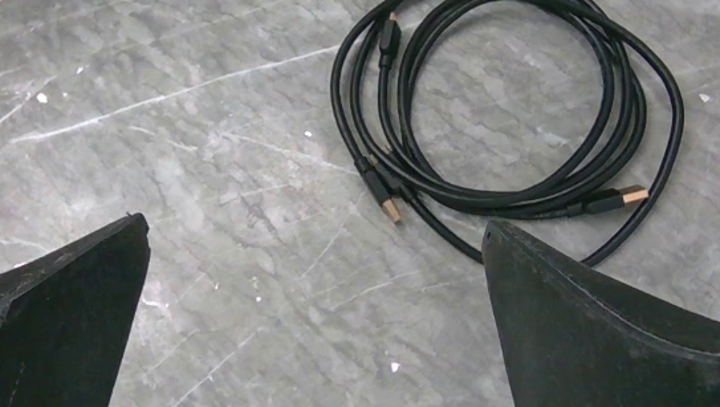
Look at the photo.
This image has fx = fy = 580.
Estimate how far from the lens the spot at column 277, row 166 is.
About 326 millimeters

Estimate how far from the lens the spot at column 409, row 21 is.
About 338 millimeters

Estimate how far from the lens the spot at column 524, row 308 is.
About 119 millimeters

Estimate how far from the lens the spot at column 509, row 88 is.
About 326 millimeters

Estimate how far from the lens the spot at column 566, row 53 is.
About 328 millimeters

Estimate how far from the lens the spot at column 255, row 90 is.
About 337 millimeters

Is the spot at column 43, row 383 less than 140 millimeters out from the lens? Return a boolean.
True

